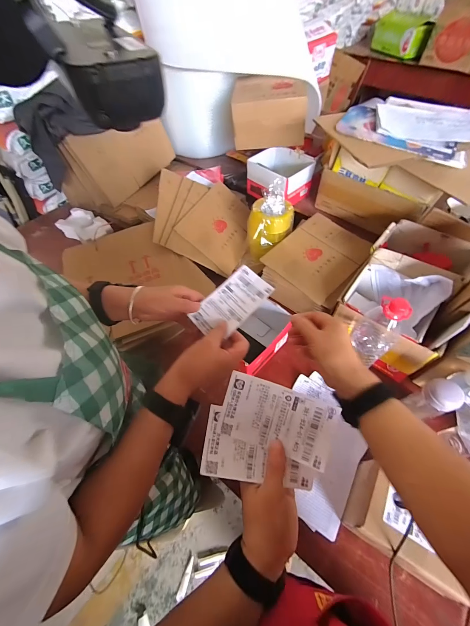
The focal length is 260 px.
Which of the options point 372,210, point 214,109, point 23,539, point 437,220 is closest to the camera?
point 23,539

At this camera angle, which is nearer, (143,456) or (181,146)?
(143,456)

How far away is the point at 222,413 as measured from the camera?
313 mm

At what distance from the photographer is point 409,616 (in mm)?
479

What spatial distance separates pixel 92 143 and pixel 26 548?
1.167 m

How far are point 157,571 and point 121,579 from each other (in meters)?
0.128

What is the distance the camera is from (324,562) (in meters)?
0.520

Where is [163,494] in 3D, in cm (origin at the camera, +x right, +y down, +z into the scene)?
(-12.8, 32.5, 46.4)

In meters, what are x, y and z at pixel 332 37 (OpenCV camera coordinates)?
(0.477, -1.349, 1.266)

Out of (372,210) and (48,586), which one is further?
(372,210)

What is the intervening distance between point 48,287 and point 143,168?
1065 mm

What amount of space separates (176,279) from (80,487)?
0.582 meters

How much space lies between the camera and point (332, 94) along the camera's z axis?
6.936 feet

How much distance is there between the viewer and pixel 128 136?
3.427 ft

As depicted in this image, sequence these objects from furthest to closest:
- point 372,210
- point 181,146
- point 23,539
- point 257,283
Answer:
point 181,146
point 372,210
point 257,283
point 23,539

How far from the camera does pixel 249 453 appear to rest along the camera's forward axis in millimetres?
306

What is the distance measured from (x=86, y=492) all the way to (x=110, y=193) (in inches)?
43.22

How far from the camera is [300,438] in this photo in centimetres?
30.1

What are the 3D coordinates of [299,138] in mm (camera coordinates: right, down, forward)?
(240, -648, 960)

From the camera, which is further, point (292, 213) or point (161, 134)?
point (161, 134)

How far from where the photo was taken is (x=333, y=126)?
0.750 metres

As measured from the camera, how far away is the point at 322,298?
744mm

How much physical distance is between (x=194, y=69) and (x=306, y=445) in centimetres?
134.6
